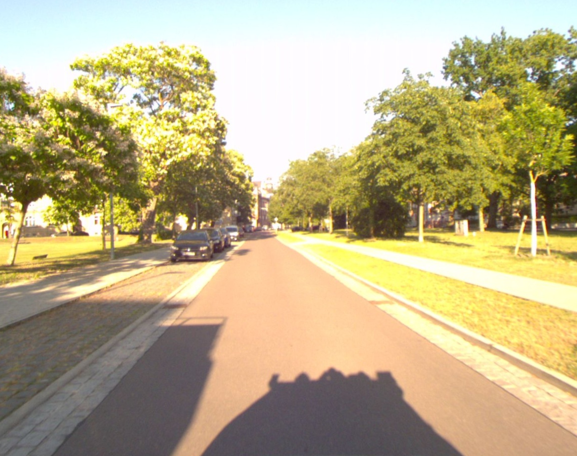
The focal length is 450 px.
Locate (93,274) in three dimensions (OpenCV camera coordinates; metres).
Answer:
(-6.62, 1.56, 15.01)

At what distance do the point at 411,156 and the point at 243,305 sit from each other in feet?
64.6

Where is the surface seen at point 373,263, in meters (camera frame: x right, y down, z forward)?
(3.14, 1.33, 17.24)

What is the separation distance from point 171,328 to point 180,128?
1041 inches

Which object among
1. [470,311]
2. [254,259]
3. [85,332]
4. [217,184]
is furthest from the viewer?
[217,184]

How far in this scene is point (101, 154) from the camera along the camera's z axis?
1263cm

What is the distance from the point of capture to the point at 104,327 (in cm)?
771

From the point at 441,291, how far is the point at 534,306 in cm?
242

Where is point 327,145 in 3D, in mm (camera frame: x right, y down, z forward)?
(4611, -10048, 55480)

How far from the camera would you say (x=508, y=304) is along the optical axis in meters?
8.54

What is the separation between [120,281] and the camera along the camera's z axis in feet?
44.5

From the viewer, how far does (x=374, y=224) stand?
117ft

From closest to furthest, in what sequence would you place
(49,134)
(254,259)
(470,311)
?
1. (470,311)
2. (49,134)
3. (254,259)

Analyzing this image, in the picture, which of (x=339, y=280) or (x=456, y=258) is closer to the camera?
(x=339, y=280)

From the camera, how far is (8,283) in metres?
12.0

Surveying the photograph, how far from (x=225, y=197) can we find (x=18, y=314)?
5510 cm

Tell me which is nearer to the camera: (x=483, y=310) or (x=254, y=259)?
(x=483, y=310)

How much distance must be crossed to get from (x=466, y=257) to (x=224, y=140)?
27.1 m

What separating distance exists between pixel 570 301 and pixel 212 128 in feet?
86.2

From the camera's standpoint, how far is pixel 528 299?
28.8ft

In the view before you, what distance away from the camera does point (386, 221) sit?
3623 centimetres

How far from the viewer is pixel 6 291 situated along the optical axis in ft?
36.5

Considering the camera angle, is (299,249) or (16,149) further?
(299,249)
